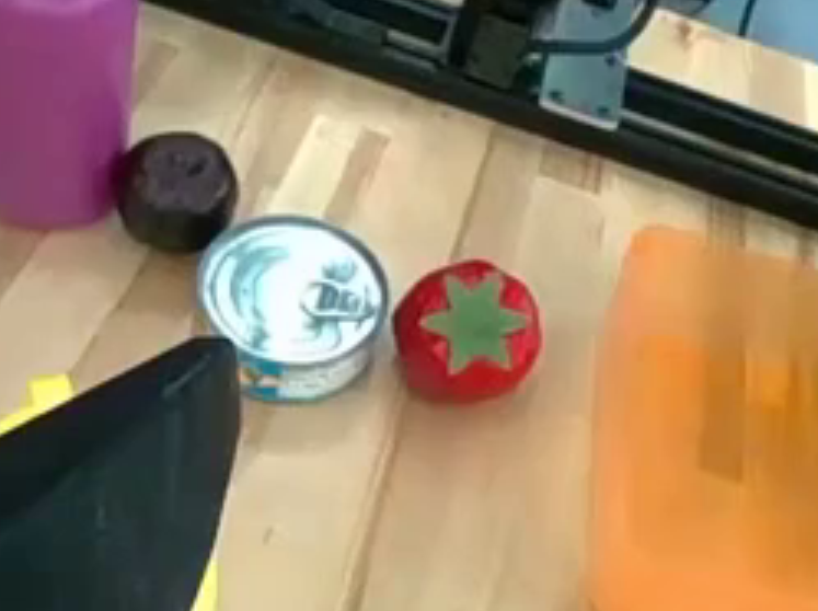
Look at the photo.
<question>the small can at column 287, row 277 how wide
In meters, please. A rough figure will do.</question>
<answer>About 0.08 meters</answer>
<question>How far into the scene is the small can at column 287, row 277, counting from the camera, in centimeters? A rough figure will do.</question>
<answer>About 48 centimeters</answer>
